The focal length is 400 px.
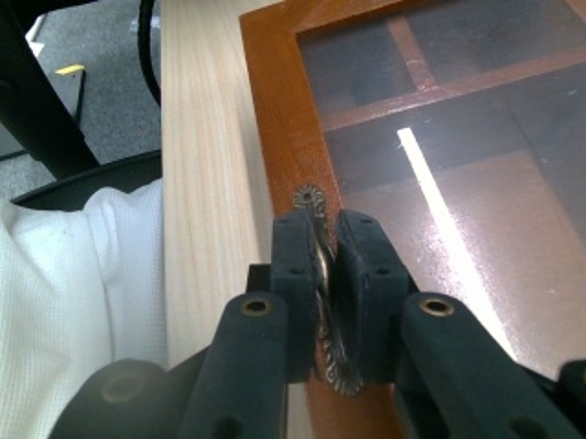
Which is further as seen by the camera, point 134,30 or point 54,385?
point 134,30

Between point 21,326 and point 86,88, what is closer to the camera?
point 21,326

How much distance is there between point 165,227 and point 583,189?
0.628 ft

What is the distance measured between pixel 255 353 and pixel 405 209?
131 millimetres

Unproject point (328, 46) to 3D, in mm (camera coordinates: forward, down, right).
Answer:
(215, -94, 19)

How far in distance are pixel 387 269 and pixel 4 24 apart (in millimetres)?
379

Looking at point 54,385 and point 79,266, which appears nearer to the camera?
point 54,385

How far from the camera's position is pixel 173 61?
0.867ft

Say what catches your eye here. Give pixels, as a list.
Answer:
- small ornate metal clasp (308, 198)

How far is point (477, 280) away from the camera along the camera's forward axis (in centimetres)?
15.5

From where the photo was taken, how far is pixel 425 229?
171 millimetres

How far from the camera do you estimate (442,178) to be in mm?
179

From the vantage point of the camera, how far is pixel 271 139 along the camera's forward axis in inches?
6.81

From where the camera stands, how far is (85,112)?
1.270m

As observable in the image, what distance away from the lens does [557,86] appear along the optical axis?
18.7cm

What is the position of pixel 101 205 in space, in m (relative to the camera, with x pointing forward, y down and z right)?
(0.309, -0.011, -0.151)

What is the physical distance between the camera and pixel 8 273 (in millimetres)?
248

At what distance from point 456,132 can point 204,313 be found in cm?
14.4
